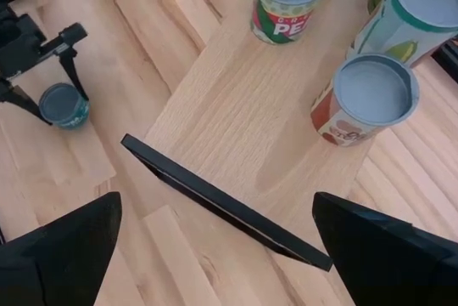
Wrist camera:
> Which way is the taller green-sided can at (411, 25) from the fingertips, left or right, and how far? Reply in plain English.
Best guess: 0.151 m to the right.
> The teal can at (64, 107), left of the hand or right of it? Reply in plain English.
Looks like left.
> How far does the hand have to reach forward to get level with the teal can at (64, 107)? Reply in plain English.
0.326 m along the approach axis.
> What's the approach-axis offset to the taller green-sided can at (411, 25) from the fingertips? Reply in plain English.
0.129 m ahead.
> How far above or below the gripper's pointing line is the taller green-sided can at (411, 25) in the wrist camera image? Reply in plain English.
Around 0.075 m up, I think.
